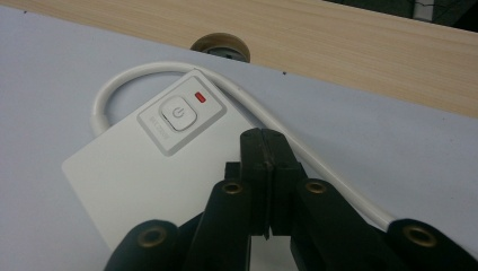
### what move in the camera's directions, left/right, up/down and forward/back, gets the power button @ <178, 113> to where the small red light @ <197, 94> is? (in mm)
9 mm to the right, 10 mm up, 4 mm forward

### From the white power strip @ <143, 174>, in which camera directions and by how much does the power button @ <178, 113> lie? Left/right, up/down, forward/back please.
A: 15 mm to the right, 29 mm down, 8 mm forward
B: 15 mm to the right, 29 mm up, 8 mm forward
B

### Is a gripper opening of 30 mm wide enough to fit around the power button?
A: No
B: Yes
B

